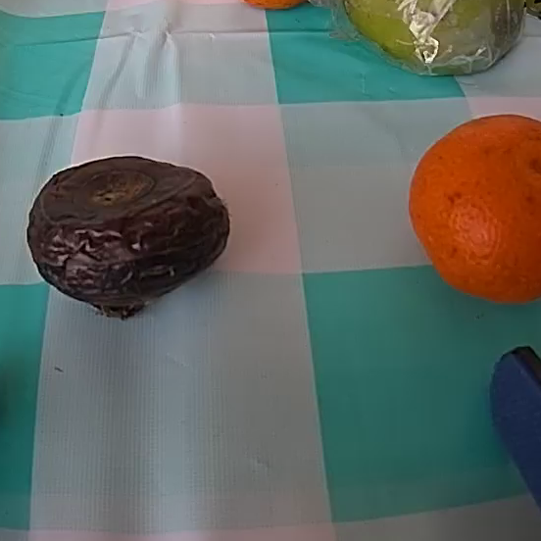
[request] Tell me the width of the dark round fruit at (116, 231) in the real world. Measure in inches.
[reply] 1.5
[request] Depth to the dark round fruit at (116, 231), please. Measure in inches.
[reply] 4.3
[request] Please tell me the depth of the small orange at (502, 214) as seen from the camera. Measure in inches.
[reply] 4.2
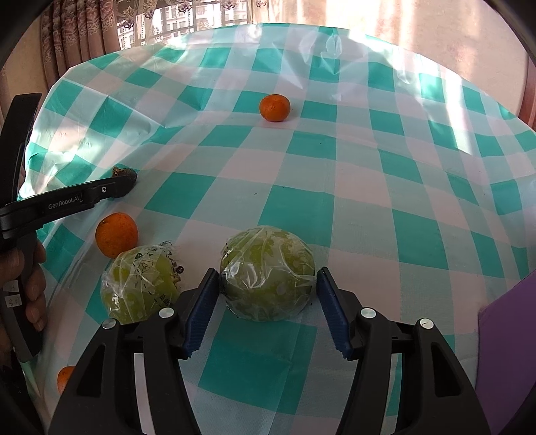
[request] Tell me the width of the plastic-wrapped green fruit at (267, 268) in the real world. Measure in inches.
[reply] 1.9
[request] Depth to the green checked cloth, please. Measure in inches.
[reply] 7.7
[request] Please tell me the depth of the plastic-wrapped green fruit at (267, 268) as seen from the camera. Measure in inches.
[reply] 3.8
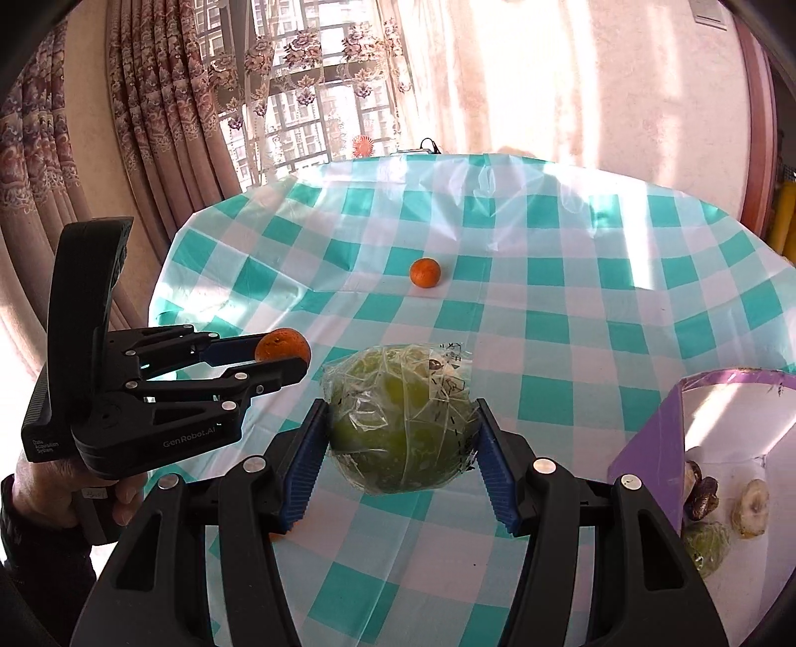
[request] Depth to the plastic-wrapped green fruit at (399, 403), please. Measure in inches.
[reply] 3.7
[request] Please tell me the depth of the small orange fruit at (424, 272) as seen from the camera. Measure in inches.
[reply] 16.7
